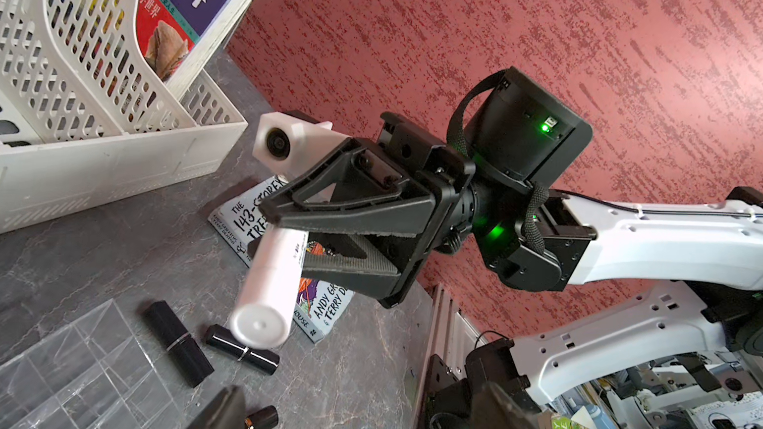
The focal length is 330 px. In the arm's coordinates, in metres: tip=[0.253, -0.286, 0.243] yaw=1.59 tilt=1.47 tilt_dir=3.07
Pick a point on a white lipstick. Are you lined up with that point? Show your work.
White lipstick: pixel (270, 288)
Going straight down, the gripper lands: below the image
Offset right in the image ≈ -0.030 m
Offset up in the image ≈ 0.027 m
Image right, in the arm's axes = (cos(yaw), sin(yaw)) = (cos(1.59), sin(1.59)) = (-0.019, 1.000)
Image up, in the arm's axes = (-sin(yaw), cos(yaw)) = (-1.000, -0.019)
Move = offset right · image right + offset up · image up = -0.030 · (-0.019, 1.000) + 0.027 · (-1.000, -0.019) = (-0.026, -0.031) m
Goal = tip + move = (0.253, -0.286) + (-0.026, -0.031) = (0.227, -0.317) m
Distance to move = √((-0.026)² + (-0.031)²) = 0.040 m
Lined up (within 0.02 m)? 0.040 ≥ 0.02, so no
